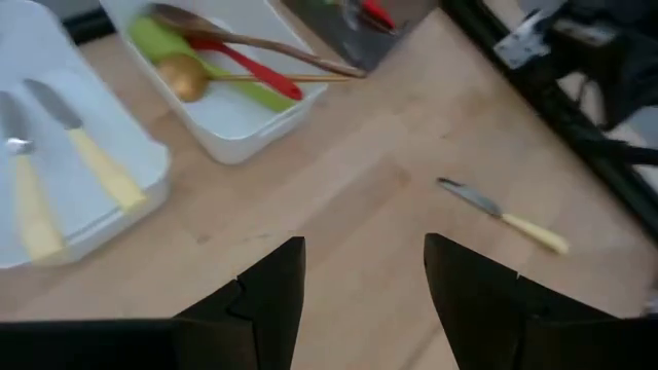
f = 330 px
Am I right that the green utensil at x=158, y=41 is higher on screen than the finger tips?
Yes.
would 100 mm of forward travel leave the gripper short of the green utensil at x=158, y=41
Yes
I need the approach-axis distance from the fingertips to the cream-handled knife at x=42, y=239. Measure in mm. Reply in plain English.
In the pointing direction, the distance still to close between the jaws and the cream-handled knife at x=42, y=239 is 92 mm.
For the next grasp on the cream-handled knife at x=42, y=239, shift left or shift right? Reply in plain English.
Measured against the claw, the cream-handled knife at x=42, y=239 lies left.
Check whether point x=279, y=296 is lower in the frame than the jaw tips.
Yes.
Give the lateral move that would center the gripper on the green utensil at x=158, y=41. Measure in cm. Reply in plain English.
I need to move sideways to line up with the green utensil at x=158, y=41, and the move is 18.8 cm to the left.
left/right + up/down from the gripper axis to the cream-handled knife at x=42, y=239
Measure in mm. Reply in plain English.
To line the gripper up with the cream-handled knife at x=42, y=239 in its own frame, it should move 198 mm to the left and 49 mm down.
